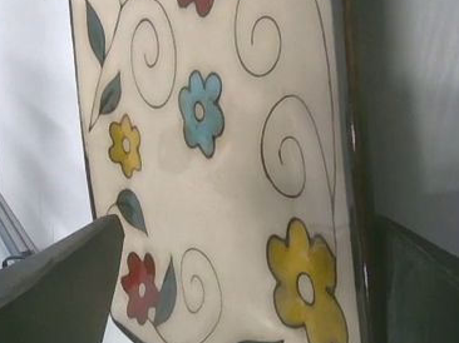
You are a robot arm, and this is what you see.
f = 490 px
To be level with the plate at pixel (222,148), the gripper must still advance 48 mm.
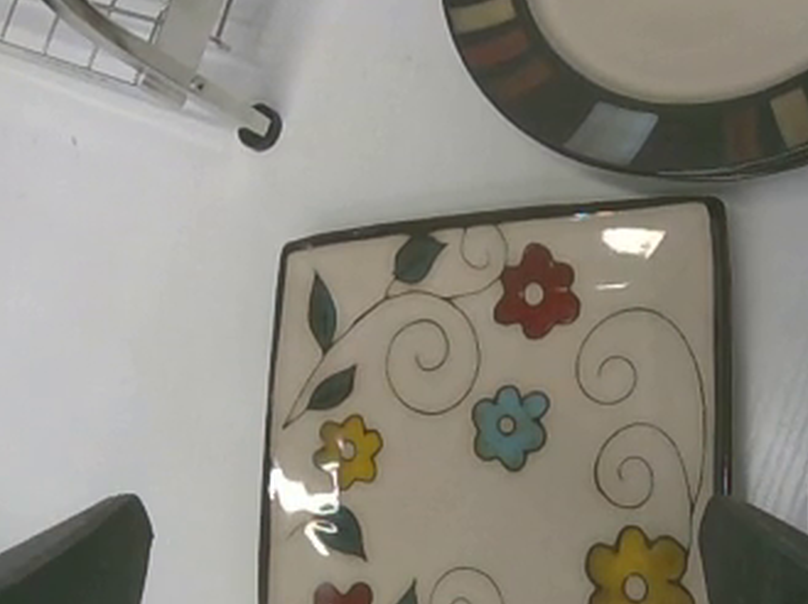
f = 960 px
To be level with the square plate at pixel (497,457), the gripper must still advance 168 mm.
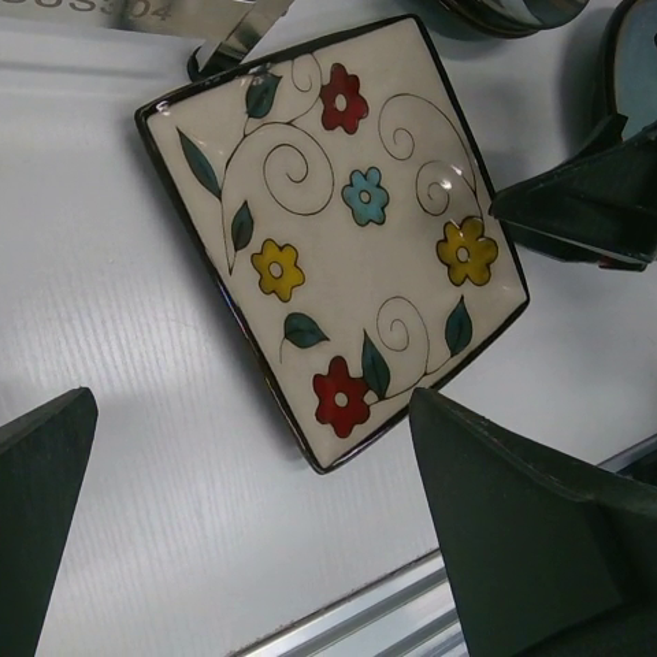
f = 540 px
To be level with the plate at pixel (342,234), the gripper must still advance 166 mm.
